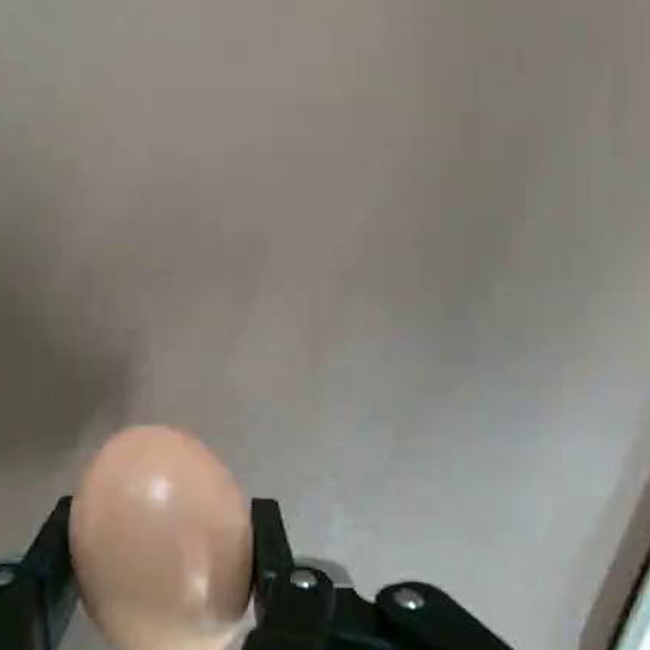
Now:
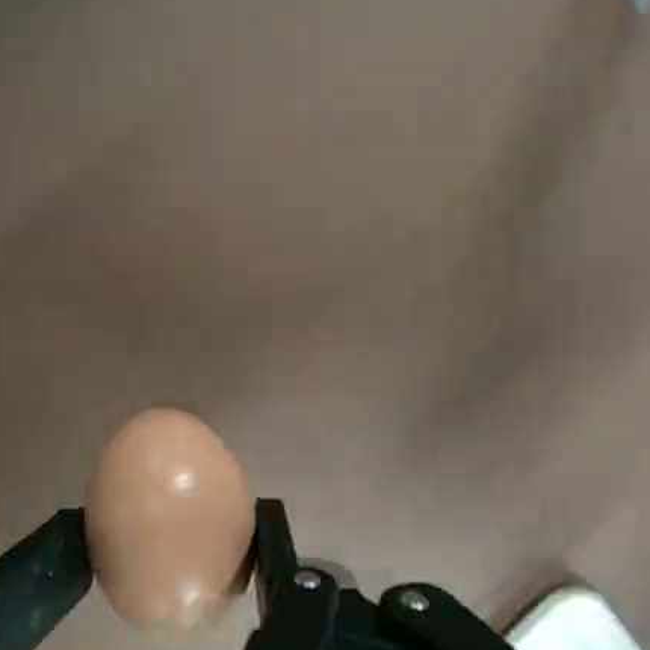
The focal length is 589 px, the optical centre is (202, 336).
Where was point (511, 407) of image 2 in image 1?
[621, 57]
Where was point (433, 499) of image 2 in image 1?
[556, 243]
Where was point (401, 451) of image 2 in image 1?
[480, 180]
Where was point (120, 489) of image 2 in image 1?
moved
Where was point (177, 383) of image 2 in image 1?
[68, 177]
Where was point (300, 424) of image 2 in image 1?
[303, 184]
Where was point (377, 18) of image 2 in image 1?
out of view
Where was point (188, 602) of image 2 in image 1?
moved
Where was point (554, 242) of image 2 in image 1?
out of view
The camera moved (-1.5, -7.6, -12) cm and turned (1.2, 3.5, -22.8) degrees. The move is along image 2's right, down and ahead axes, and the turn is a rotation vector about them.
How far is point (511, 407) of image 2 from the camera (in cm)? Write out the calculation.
In image 1: (621, 57)
Lens distortion: small
With the camera's turn undone = (621, 57) rotated by (-1.2, -3.5, 22.8) degrees = (635, 251)
Shift in y = 251 - 407 = -156 px
Pixels from centre = 251 - 336 = -85 px
Depth = (focal length * move down - pixels from centre * move ahead) / shift = (589 * (-7.6) - (-85) * (-12)) / (-156) = (-4476.4 - 1020) / (-156) = -5496.4 / (-156) = 35.2 cm
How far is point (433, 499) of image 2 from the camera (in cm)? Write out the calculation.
In image 1: (556, 243)
Lens distortion: small
With the camera's turn undone = (556, 243) rotated by (-1.2, -3.5, 22.8) degrees = (515, 391)
Shift in y = 391 - 499 = -108 px
Pixels from centre = 391 - 336 = 55 px
Depth = (focal length * move down - pixels from centre * move ahead) / shift = (589 * (-7.6) - 55 * (-12)) / (-108) = (-4476.4 - (-660)) / (-108) = -3816.4 / (-108) = 35.3 cm
